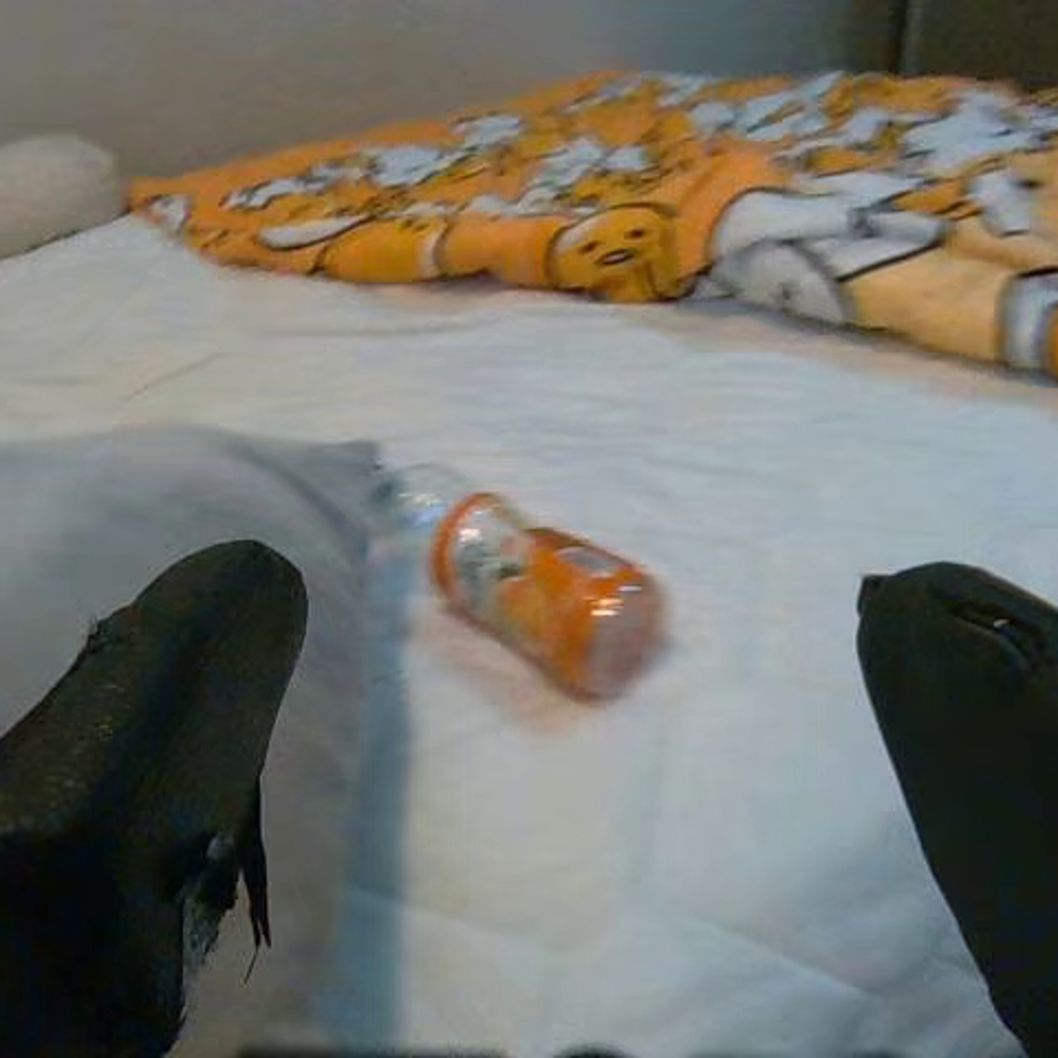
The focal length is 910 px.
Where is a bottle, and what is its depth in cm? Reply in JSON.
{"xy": [556, 596], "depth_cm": 36.5}
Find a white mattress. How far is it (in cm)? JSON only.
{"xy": [679, 869], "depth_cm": 31.6}
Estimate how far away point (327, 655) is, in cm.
29.3
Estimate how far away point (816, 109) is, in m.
1.073
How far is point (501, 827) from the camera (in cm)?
32.7
